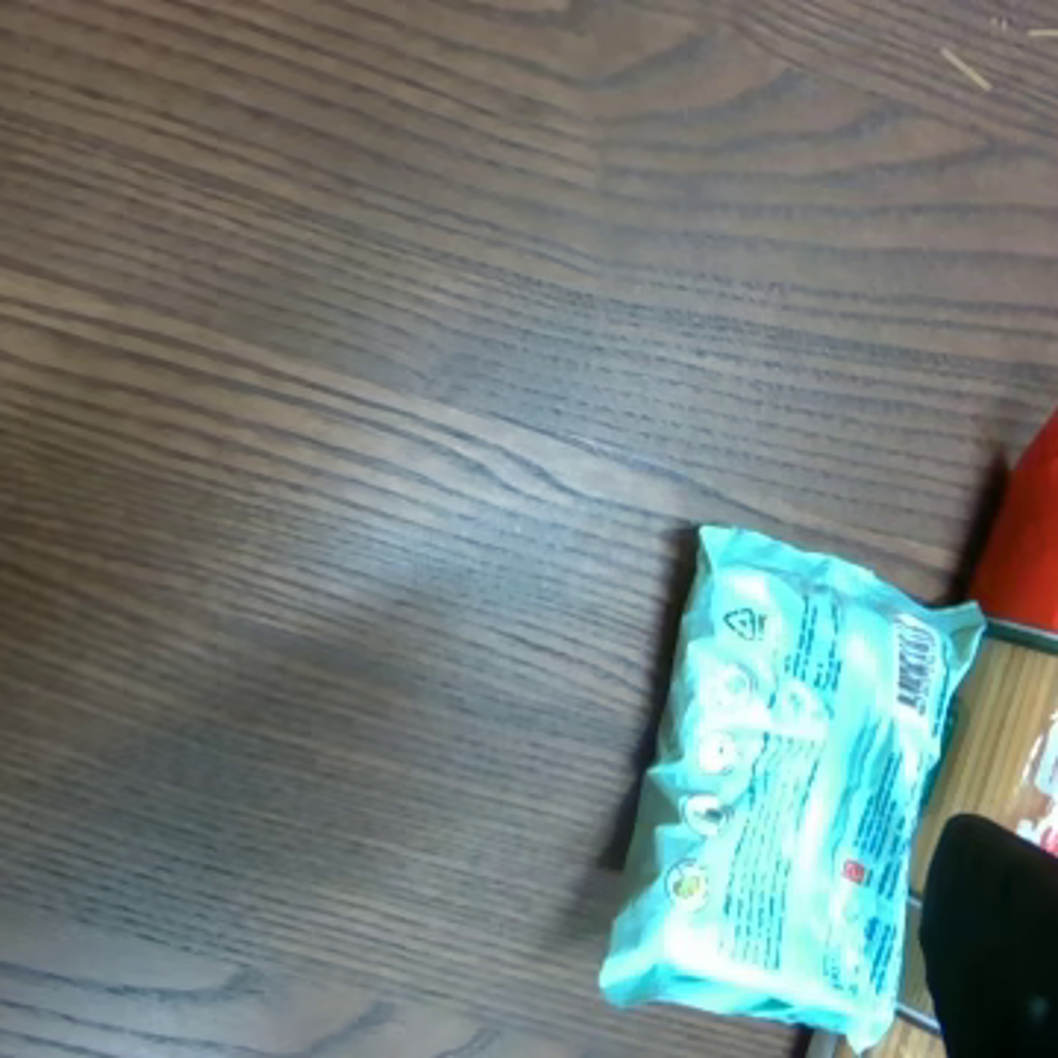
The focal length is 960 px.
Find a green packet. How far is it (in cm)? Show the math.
Position in the image: (821, 665)
Opposite edges: (657, 762), (915, 820)
Size in the image = sqrt((915 - 657)**2 + (820 - 762)**2) = 264 px
Physical size ~ 6.8 cm
Distance from the camera = focal length * physical size / size in the image = 960 * 6.8 / 264 = 24.7 cm
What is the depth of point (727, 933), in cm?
24.2
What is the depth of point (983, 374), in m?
0.280
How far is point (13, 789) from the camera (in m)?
0.256
